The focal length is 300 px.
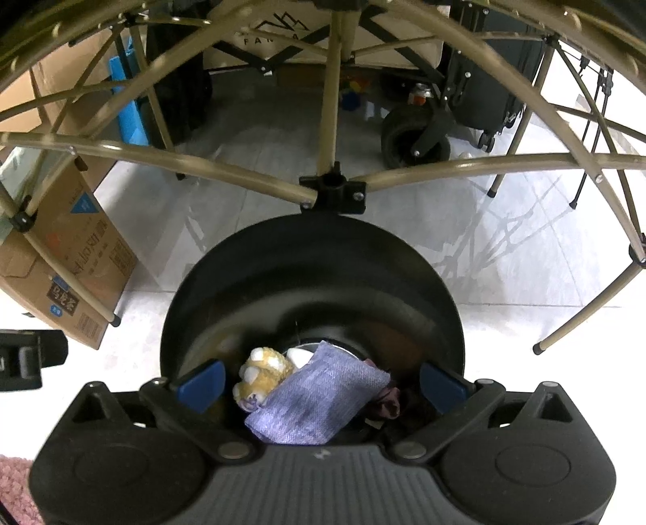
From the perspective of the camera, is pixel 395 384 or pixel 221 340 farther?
pixel 395 384

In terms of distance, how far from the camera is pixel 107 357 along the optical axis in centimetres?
45.5

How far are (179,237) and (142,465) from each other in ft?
2.093

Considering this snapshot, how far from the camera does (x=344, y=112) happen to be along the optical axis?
2.847 ft

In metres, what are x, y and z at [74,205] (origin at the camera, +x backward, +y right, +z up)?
(-0.350, -0.411, 0.141)

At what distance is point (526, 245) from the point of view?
1.966 feet

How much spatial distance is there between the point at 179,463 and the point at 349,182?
0.199 metres

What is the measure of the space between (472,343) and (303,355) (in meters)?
0.302

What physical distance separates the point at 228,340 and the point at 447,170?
262 millimetres

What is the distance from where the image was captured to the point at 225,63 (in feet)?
1.729

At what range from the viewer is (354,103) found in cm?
86.4

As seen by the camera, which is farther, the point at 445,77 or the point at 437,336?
the point at 445,77

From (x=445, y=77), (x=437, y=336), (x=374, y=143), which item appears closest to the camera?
(x=437, y=336)

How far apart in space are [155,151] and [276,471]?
21.1 centimetres

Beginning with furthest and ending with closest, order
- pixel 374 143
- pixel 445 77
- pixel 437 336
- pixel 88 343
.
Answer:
pixel 374 143 > pixel 445 77 > pixel 88 343 > pixel 437 336

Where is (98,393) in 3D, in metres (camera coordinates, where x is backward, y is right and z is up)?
(-0.067, -0.068, -0.031)

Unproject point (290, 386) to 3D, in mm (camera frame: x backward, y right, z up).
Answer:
(-289, -33, -95)

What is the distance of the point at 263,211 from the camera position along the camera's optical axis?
630 millimetres

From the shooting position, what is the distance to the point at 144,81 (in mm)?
128

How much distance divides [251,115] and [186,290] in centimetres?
88.4

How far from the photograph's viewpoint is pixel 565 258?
23.08 inches

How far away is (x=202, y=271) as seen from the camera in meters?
0.228

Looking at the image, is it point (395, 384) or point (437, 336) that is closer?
point (437, 336)
